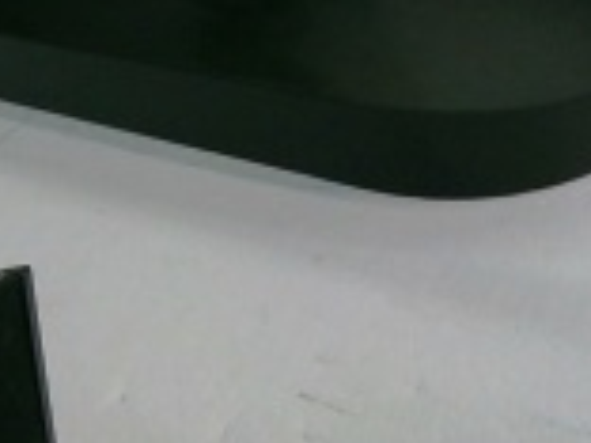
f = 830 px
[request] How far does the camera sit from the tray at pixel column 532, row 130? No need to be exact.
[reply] Roughly 21 centimetres from the viewpoint.
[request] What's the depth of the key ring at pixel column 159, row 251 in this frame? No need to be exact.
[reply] I can't spot any key ring.
